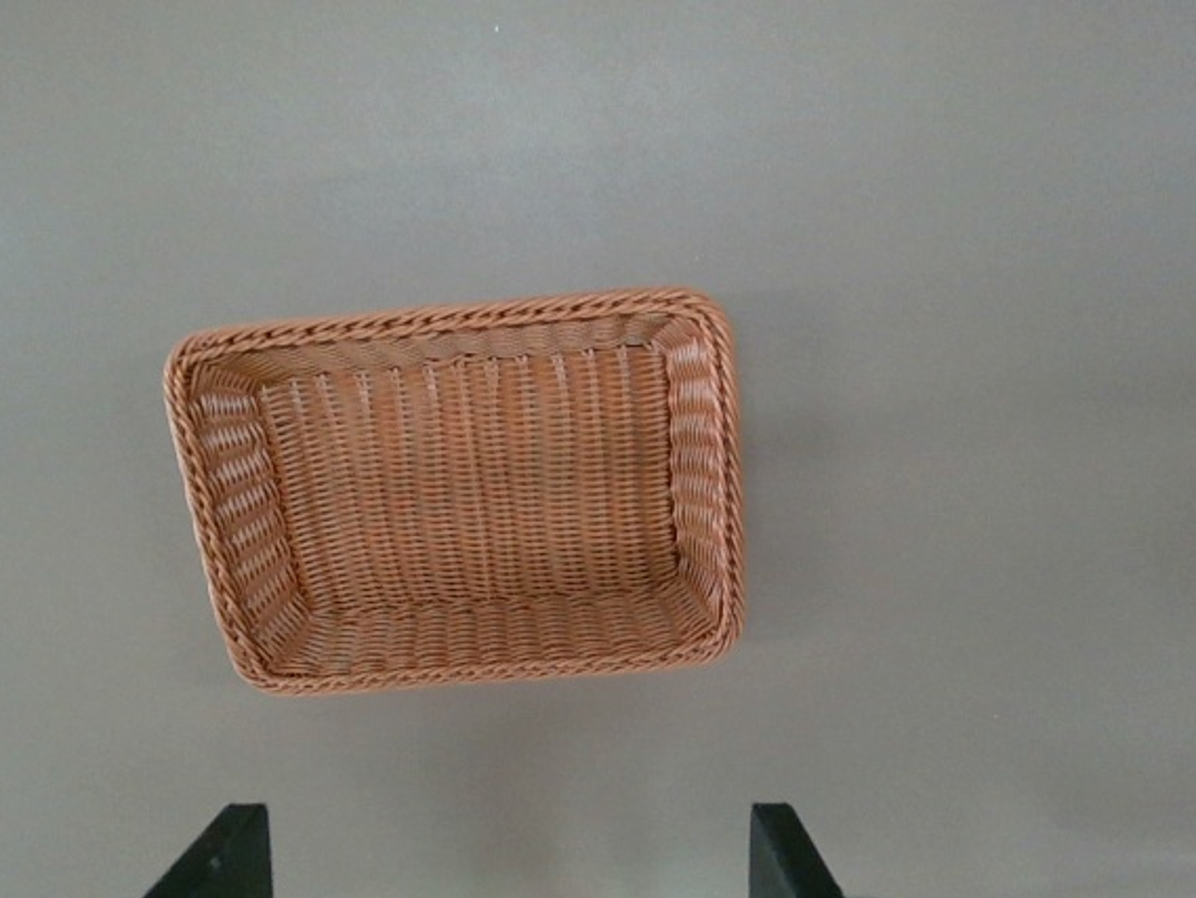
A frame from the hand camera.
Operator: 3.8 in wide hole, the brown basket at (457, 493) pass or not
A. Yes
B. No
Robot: B
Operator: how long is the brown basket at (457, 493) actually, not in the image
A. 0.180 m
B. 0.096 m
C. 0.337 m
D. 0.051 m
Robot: C
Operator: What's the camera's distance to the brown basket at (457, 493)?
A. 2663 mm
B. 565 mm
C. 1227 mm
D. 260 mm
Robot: B
